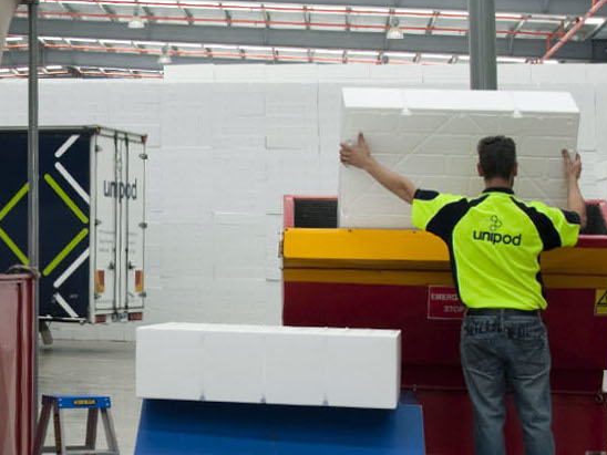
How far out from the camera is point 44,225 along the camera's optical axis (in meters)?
14.3

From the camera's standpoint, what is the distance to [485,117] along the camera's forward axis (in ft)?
15.8

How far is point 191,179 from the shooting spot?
1740 centimetres

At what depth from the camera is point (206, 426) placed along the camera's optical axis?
397 centimetres

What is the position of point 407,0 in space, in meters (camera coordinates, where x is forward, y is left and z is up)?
(19.59, -1.89, 4.15)

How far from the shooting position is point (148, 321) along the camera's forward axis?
58.3ft

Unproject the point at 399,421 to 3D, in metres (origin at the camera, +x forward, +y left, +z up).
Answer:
(3.98, -0.36, -0.73)

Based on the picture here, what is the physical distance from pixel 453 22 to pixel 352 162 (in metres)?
18.7

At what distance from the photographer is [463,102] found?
4.92m

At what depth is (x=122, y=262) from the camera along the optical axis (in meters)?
15.2

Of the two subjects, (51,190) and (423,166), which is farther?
(51,190)

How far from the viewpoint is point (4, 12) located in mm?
5411

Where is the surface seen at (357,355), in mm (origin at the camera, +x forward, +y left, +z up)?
(3747, -189, -454)

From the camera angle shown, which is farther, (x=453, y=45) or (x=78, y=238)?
(x=453, y=45)

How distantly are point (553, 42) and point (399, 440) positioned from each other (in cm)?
2130

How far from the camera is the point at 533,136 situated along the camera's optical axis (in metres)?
4.87

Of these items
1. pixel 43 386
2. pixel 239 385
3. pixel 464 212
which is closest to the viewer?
pixel 239 385

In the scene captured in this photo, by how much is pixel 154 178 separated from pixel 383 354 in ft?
45.9

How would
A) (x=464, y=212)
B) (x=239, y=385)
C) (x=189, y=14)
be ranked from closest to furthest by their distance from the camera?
(x=239, y=385) < (x=464, y=212) < (x=189, y=14)

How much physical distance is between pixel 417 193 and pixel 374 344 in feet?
3.46

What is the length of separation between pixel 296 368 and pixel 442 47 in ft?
66.2

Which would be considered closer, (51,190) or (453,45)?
(51,190)

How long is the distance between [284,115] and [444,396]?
12515 millimetres
